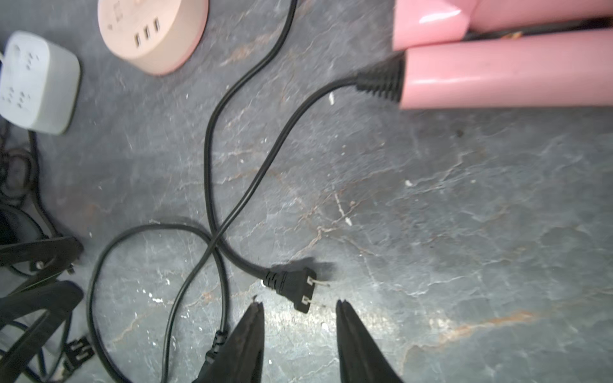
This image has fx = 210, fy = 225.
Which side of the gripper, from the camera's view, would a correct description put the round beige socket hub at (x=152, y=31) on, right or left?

Left.

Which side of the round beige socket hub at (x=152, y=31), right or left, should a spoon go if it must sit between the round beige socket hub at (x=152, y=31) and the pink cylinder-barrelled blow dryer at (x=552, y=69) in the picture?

Right.

